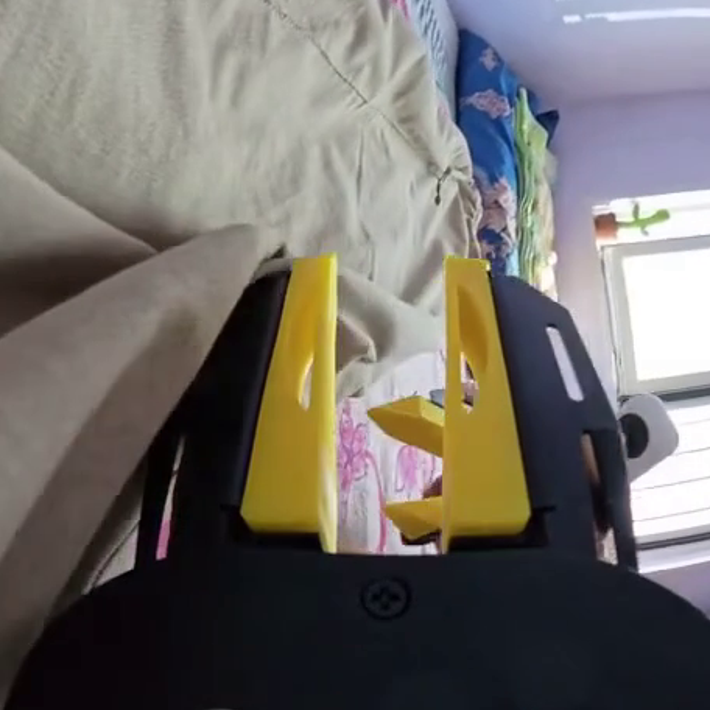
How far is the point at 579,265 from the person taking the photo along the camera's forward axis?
5.001 feet

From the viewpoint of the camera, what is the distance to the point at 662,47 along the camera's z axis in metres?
1.10

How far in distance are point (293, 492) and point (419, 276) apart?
0.44m

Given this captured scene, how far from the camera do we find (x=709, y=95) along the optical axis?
1.27m

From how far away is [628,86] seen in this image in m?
1.35

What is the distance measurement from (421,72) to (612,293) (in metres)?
1.54

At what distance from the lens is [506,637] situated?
4.8 cm

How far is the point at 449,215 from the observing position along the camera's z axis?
59.7 centimetres

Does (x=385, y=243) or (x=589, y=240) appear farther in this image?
(x=589, y=240)

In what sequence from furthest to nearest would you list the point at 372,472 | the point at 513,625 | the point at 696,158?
the point at 696,158, the point at 372,472, the point at 513,625

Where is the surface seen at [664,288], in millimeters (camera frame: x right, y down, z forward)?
(1221, -211, 1448)

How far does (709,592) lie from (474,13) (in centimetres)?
237.0

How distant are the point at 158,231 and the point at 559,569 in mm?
141

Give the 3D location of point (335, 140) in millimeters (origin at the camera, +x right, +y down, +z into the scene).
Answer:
(-16, -146, 277)

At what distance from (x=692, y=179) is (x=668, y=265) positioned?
384mm

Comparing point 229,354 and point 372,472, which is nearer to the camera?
point 229,354

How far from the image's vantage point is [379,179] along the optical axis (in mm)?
366

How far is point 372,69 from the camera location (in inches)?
10.26

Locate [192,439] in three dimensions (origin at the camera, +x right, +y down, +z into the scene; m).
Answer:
(-0.030, 0.017, 0.080)

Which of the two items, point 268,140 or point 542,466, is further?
point 268,140

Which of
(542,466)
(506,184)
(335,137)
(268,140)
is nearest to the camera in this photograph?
(542,466)

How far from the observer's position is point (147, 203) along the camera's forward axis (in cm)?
12.7

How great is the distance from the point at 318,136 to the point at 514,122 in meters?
1.18
